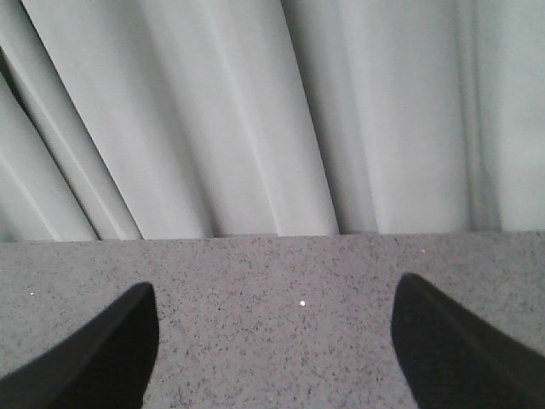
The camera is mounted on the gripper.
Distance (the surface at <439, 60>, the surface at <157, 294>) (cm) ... 37.2
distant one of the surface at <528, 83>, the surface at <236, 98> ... surface at <236, 98>
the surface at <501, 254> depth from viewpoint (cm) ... 40.3
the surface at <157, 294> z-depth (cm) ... 46.7
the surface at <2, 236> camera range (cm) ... 65.5
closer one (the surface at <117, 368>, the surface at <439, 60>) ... surface at <117, 368>
